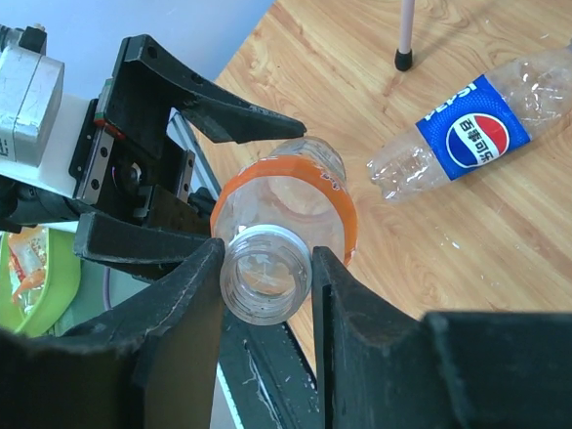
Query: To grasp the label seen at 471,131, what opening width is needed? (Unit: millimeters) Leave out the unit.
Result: 75
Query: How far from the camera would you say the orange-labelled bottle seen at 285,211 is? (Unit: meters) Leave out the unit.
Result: 0.158
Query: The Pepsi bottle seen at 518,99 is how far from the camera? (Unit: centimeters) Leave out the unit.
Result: 36.9
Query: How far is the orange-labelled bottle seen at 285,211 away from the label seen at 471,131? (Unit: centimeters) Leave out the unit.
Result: 29.0
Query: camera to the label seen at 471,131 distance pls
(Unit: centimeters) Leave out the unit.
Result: 38.3
